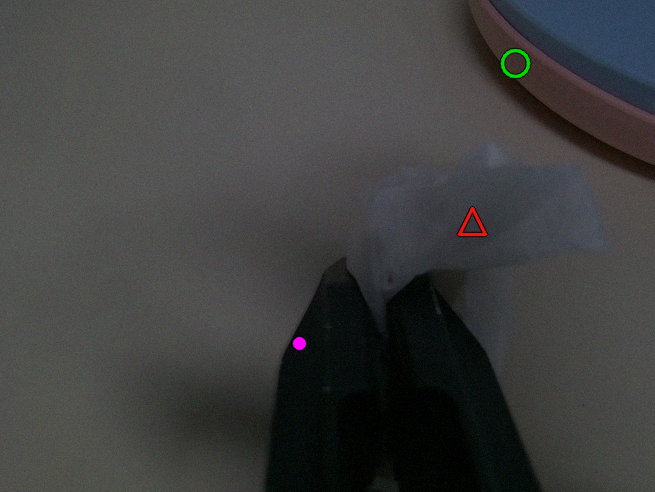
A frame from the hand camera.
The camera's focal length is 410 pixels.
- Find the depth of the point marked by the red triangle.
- 2.7 inches.
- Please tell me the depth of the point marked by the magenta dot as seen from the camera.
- 2.5 inches.
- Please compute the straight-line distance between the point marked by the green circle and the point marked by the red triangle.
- 4.5 inches.
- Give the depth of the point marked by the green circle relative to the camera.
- 5.9 inches.
